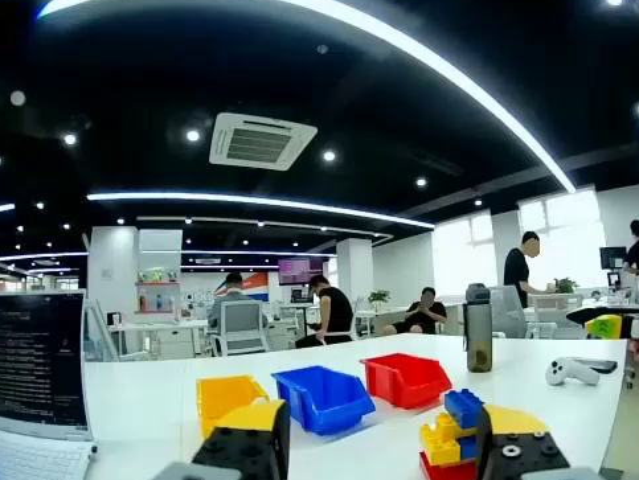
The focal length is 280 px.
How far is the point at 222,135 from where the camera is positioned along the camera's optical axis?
2335 millimetres

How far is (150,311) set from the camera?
3.14 meters

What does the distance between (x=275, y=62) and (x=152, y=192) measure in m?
2.61

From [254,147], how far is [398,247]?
446.4 cm

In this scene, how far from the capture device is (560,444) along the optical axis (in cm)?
17.9

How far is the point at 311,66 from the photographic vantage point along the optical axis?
6.594ft

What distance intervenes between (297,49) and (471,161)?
2.86 m

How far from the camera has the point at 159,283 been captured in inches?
131.65

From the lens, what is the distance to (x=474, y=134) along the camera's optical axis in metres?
2.80

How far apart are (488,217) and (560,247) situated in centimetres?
157.9

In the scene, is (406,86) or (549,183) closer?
(406,86)

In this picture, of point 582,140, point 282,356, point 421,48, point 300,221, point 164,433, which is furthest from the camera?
point 300,221

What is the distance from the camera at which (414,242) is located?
5890mm

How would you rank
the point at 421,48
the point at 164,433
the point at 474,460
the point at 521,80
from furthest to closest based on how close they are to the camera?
the point at 521,80, the point at 421,48, the point at 164,433, the point at 474,460

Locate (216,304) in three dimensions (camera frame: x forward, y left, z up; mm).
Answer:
(2564, 1030, -594)

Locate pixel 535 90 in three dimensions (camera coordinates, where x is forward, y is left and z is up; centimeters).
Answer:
(181.6, -193.7, 157.1)

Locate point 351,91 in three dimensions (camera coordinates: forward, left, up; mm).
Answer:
(2318, -229, 1376)

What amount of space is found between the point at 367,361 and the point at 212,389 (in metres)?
0.34

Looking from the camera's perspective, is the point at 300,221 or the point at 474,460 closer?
the point at 474,460

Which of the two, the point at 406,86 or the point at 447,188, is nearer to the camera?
the point at 406,86

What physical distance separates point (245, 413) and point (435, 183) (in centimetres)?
459.4

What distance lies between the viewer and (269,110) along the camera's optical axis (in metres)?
2.29

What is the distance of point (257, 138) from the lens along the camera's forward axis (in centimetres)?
244.5
